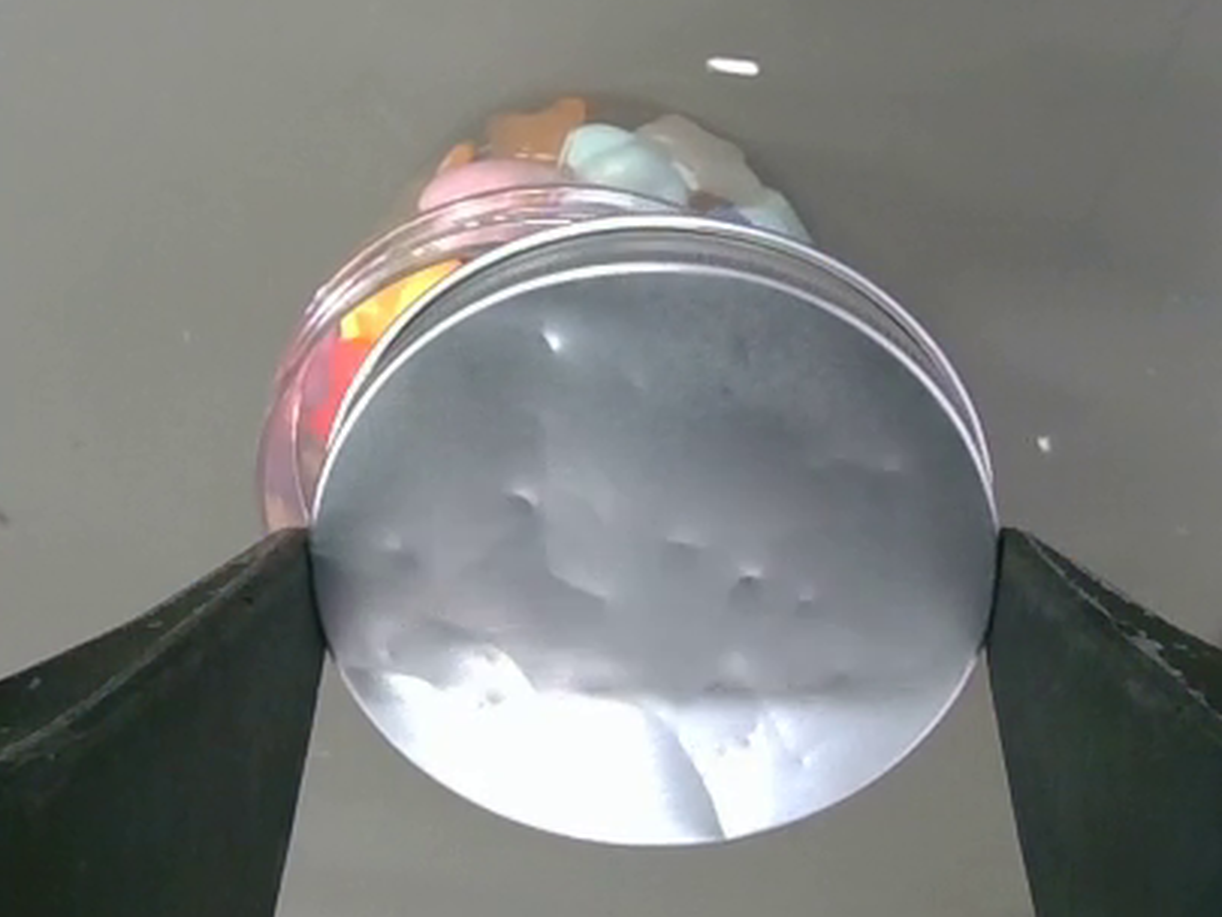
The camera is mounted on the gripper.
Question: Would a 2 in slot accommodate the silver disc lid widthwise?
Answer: no

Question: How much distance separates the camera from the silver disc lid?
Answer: 5.4 in

